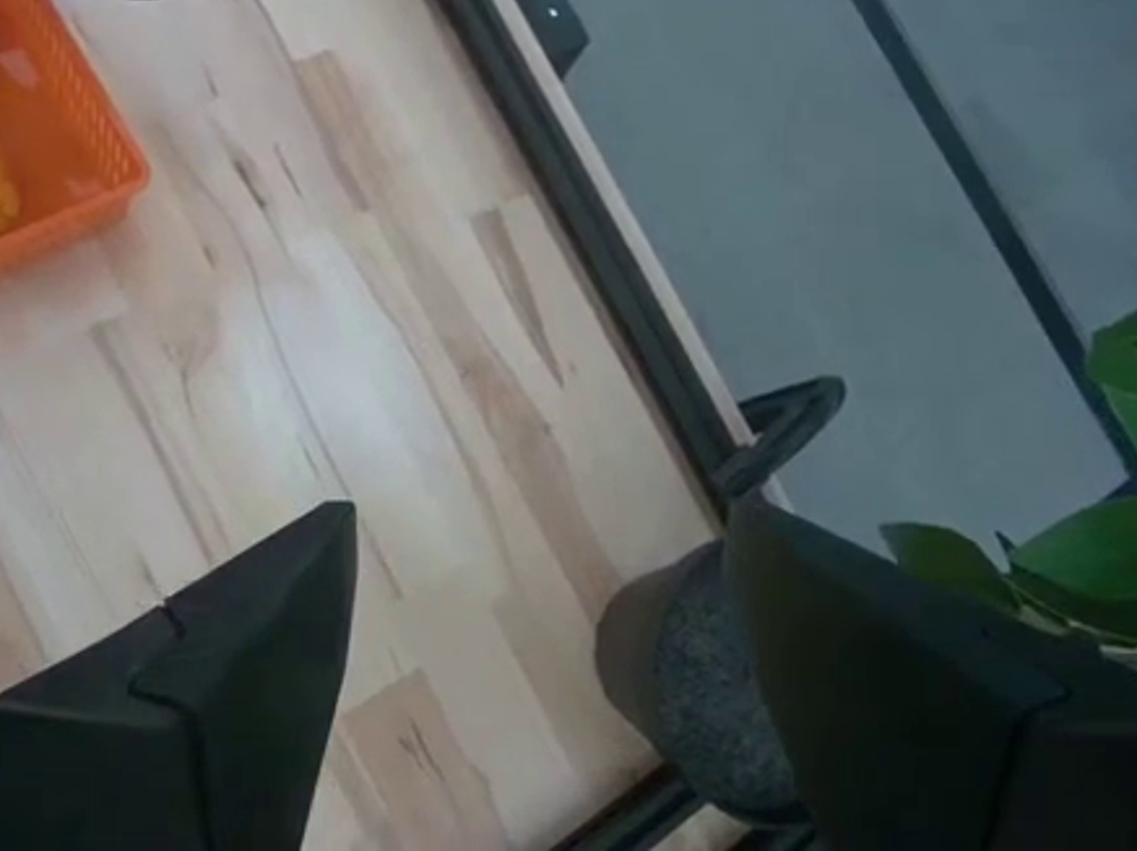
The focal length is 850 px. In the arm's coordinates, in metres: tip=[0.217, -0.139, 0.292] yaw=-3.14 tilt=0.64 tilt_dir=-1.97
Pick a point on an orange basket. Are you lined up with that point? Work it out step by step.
Orange basket: pixel (71, 152)
Spot straight below the gripper: (305, 561)
Gap right in the image ≈ -0.121 m
Gap up in the image ≈ 0.191 m
Image right, in the arm's axes = (cos(yaw), sin(yaw)) = (cos(-3.14), sin(-3.14)) = (-1.000, -0.002)
Image up, in the arm's axes = (-sin(yaw), cos(yaw)) = (0.002, -1.000)
Move = gap right × image right + gap up × image up = -0.121 × (-1.000, -0.002) + 0.191 × (0.002, -1.000) = (0.121, -0.191) m
Goal = tip + move = (0.217, -0.139) + (0.121, -0.191) = (0.338, -0.330) m
Distance to move = √(0.121² + (-0.191)²) = 0.226 m
Lined up (within 0.02 m)? 0.226 ≥ 0.02, so no
